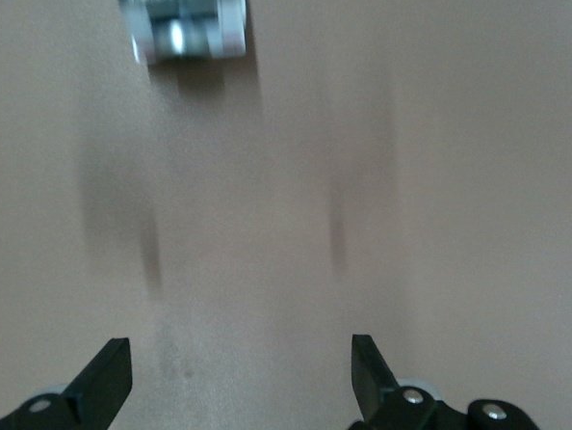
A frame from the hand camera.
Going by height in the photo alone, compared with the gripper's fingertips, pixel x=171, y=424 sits lower.
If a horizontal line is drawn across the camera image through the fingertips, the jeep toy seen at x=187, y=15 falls above it.
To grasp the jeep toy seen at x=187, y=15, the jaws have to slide left.
